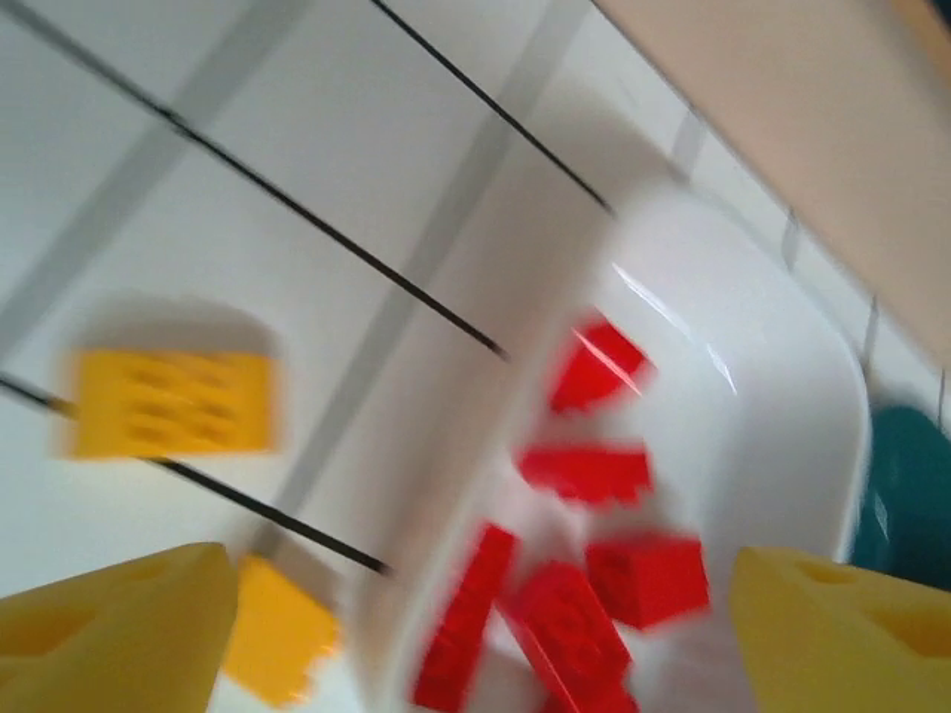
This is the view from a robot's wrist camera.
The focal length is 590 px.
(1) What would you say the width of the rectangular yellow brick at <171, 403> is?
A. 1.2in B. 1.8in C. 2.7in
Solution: A
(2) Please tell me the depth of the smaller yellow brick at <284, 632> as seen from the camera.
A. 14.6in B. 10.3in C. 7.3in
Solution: C
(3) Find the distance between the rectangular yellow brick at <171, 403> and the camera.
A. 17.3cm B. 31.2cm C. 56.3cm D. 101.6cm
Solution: A
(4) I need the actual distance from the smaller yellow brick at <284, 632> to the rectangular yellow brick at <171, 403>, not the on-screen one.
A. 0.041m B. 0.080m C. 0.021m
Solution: B
